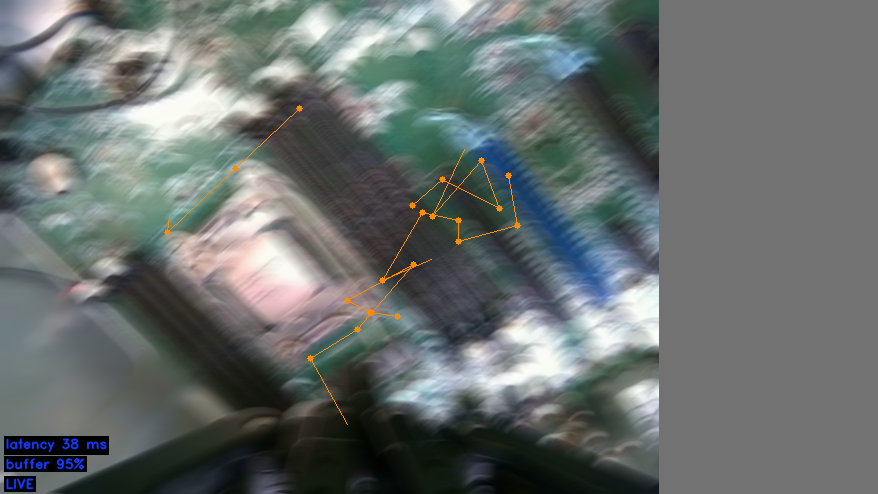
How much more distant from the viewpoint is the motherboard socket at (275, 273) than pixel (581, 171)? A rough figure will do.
About 3 centimetres
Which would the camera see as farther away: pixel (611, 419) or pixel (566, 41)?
Pixel (611, 419)
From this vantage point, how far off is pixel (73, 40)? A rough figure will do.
About 21 centimetres
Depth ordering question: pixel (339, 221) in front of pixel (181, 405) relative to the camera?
Yes
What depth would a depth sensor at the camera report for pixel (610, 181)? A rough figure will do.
About 19 centimetres
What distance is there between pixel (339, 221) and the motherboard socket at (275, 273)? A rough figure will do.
About 4 centimetres
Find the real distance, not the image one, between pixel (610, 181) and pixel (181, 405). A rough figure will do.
About 25 centimetres
